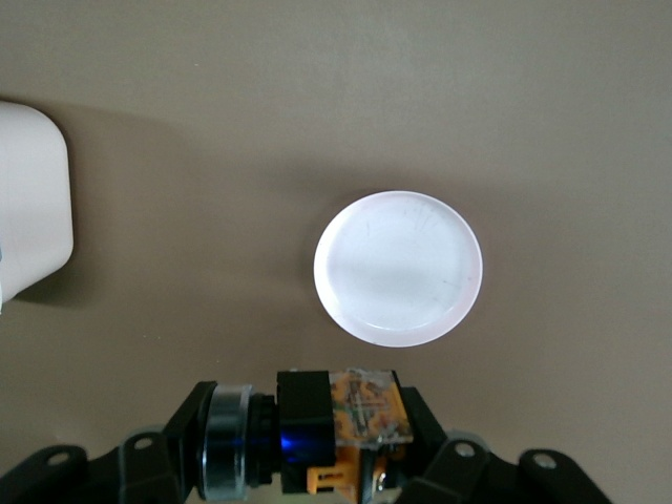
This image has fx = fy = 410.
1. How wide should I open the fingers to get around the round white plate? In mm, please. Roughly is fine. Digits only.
186
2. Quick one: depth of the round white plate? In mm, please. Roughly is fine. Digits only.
465
